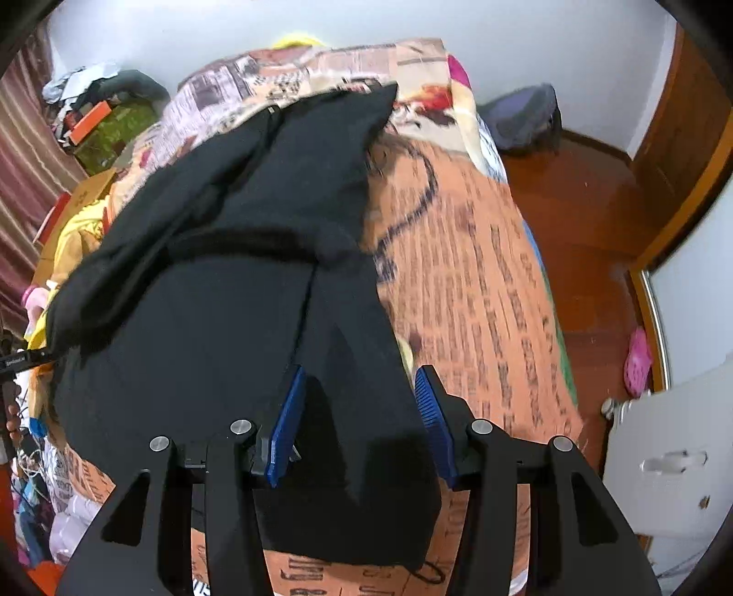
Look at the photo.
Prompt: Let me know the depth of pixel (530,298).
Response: 195 millimeters

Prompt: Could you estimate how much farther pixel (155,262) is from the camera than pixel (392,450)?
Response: 61 millimeters

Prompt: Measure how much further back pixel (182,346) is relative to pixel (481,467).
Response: 89 millimeters

